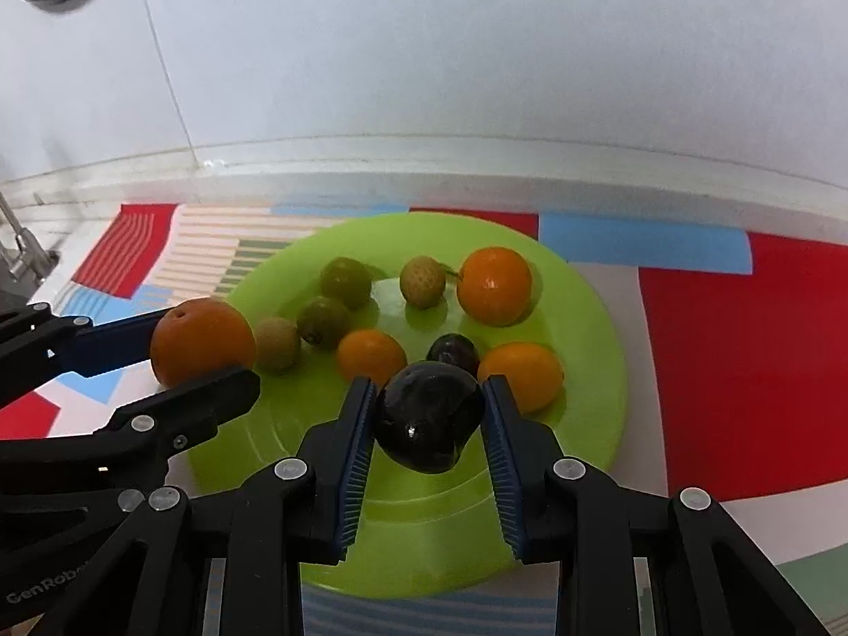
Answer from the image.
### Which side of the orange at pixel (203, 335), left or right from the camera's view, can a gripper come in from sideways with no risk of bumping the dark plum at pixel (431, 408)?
Left.

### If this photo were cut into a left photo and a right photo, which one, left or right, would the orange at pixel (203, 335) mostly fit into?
Left.

